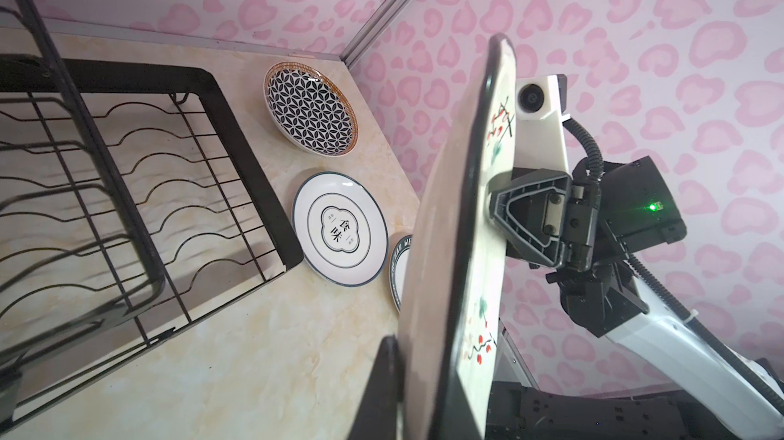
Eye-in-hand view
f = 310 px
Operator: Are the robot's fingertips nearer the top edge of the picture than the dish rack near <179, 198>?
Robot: No.
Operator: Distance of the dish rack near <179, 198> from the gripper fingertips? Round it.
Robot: The fingertips are 0.41 metres from the dish rack near <179, 198>.
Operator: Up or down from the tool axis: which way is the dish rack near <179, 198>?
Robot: For pointing at the dish rack near <179, 198>, the required vertical shift in the gripper's frame is down.
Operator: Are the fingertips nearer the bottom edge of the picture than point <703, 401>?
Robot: No.
